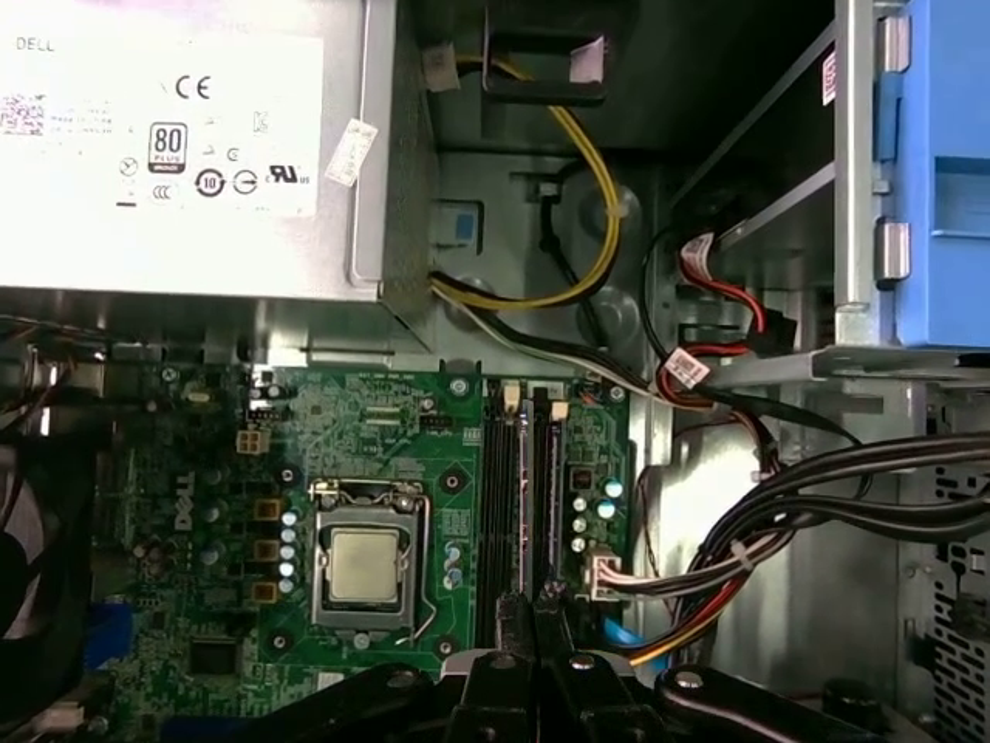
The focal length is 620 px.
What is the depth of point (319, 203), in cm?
14.2
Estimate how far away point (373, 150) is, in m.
0.143
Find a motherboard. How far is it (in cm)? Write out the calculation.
Location: (314, 525)
Edges: (102, 552), (624, 552)
Apparent size = 624 − 102 = 522 px
Physical size ≈ 23.4 cm
Depth = focal length × physical size ÷ apparent size = 620 × 23.4 ÷ 522 = 27.8 cm
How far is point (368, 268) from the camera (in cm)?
14.2
